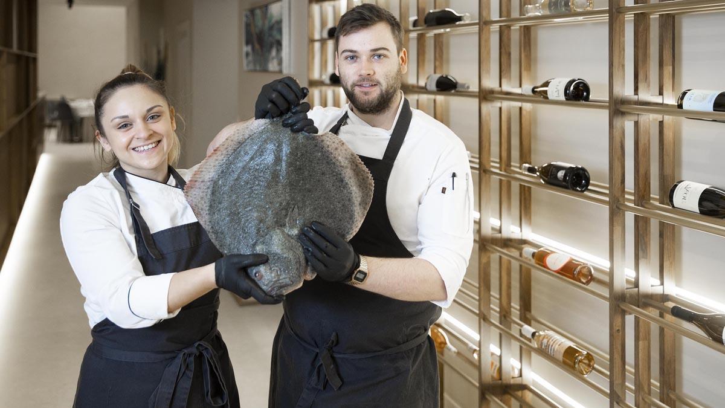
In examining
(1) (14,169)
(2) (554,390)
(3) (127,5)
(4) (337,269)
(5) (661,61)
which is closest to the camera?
(4) (337,269)

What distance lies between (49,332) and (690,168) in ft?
13.1

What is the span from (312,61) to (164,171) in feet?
9.92

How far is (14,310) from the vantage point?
15.5ft

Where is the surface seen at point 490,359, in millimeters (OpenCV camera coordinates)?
(551, 666, 2842)

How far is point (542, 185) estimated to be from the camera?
230 centimetres

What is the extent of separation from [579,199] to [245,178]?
1.42 meters

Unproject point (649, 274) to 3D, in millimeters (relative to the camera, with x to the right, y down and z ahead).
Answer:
(856, 211, 1977)

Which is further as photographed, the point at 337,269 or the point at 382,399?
the point at 382,399

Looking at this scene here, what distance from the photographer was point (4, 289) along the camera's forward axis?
5223 mm

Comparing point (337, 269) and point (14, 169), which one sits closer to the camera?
point (337, 269)

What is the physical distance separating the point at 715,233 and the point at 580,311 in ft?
2.99

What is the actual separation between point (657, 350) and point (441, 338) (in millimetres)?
1204

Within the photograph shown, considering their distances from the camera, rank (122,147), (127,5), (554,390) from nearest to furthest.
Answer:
(122,147) < (554,390) < (127,5)

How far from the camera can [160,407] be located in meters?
1.52

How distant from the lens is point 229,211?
1.29 metres

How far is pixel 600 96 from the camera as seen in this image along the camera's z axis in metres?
2.26

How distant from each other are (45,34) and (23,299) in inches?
393

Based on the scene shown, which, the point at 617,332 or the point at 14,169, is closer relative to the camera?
the point at 617,332

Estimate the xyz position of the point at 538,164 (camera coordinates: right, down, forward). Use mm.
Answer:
(696, -158, 2619)

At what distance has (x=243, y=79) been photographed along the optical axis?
5.41 m

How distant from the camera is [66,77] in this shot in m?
13.5

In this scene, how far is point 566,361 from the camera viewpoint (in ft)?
7.52
